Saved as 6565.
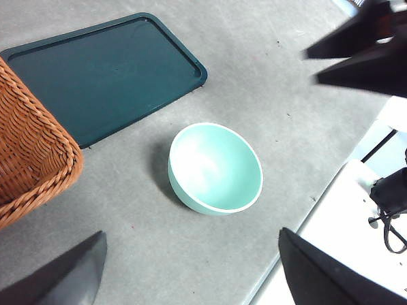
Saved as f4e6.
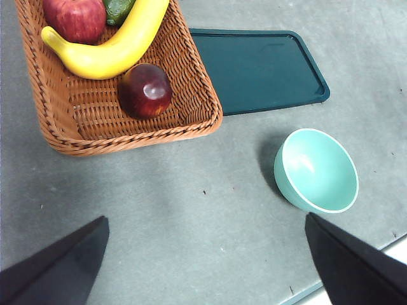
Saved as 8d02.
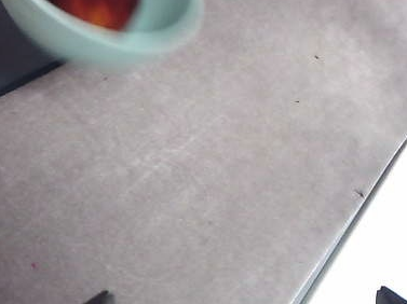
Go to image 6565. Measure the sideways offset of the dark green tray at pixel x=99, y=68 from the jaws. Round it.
Left by 13 centimeters
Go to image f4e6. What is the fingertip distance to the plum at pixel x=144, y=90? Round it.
23 centimeters
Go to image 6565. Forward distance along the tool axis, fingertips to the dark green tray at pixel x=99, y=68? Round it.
35 centimeters
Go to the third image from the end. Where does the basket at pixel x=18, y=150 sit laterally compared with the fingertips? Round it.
Left by 19 centimeters
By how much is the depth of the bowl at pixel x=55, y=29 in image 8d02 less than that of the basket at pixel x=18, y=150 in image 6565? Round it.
6 centimeters
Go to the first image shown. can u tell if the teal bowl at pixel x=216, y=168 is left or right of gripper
Right
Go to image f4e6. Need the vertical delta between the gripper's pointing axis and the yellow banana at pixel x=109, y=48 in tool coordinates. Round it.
Up by 7 centimeters
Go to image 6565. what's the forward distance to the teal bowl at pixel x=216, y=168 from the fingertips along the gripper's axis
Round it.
30 centimeters
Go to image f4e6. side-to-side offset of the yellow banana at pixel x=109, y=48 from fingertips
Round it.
Left by 12 centimeters
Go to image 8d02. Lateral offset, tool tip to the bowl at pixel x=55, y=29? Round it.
Left by 11 centimeters
